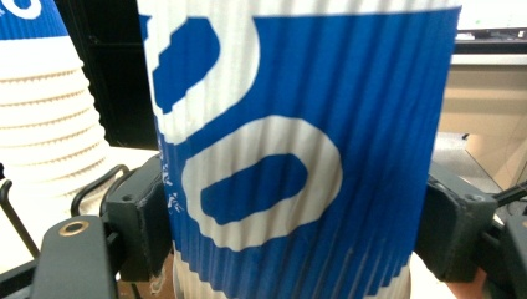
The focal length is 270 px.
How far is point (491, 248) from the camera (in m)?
0.062
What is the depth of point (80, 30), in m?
1.219
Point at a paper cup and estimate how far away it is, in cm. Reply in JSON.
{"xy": [297, 84], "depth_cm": 4.0}
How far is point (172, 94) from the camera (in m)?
0.046
